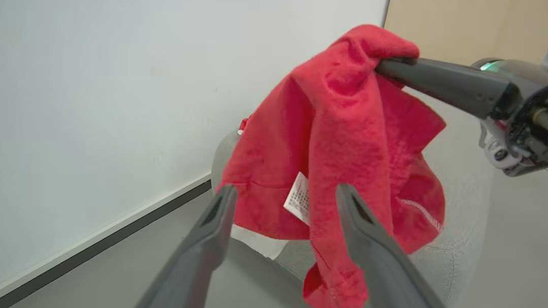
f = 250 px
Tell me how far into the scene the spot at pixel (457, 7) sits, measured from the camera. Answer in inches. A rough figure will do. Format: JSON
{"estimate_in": 49}
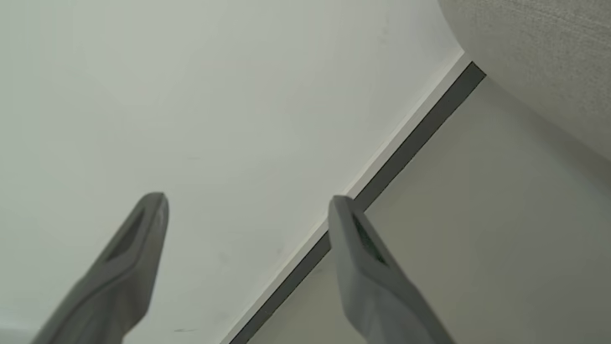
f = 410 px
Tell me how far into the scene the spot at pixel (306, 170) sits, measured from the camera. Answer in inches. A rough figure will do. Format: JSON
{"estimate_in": 32}
